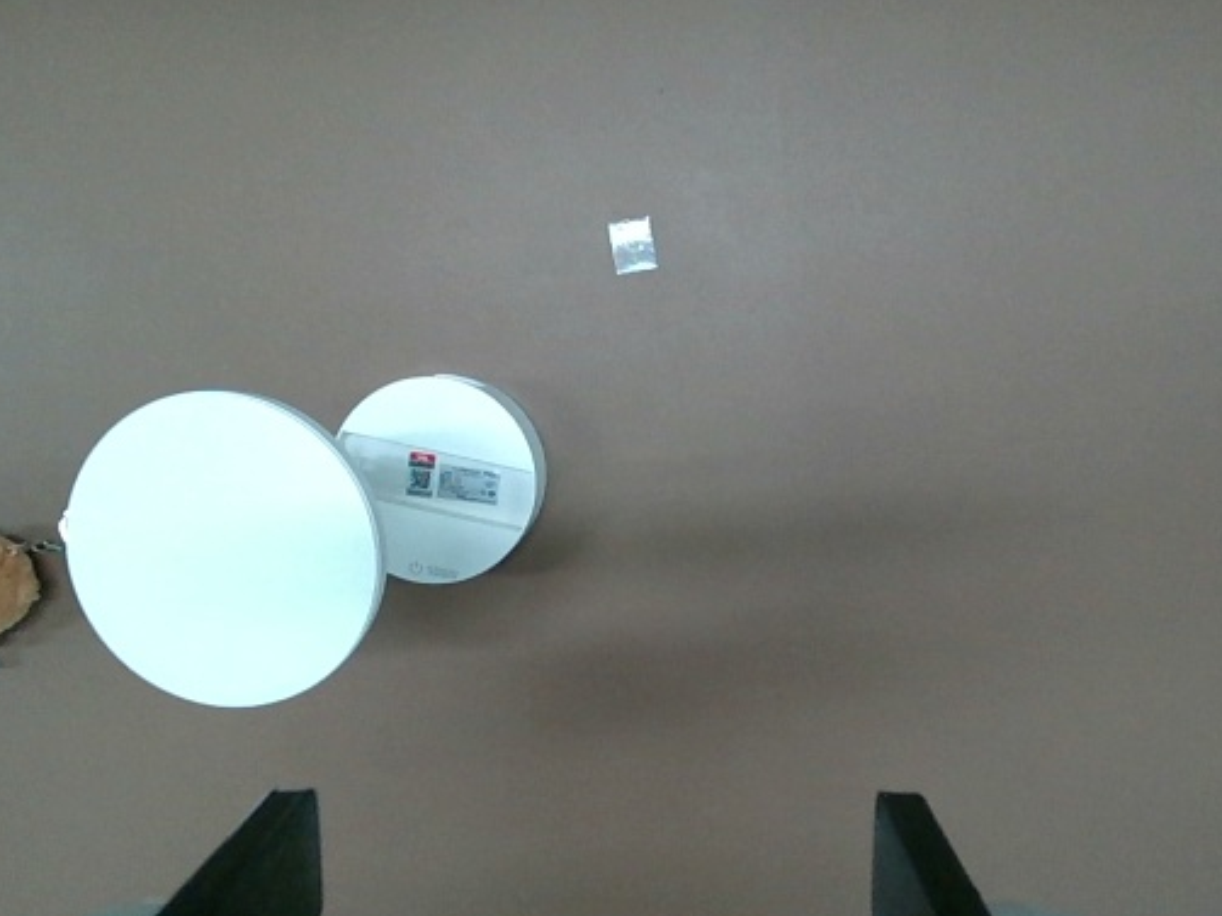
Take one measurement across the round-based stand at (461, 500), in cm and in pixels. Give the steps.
True size: about 11.3 cm
Edge pixels: (417, 377), (486, 569)
Size in pixels = sqrt((486 - 417)^2 + (569 - 377)^2) = 204 px
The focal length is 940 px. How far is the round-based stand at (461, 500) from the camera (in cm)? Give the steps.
Distance = focal length * true size / size in pixels = 940 * 11.3 / 204 = 52.1 cm
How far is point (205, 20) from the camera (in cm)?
52.7
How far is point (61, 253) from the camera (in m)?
0.545
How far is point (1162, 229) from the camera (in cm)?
53.0
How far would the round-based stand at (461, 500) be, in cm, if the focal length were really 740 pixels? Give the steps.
Distance = focal length * true size / size in pixels = 740 * 11.3 / 204 = 41.0 cm
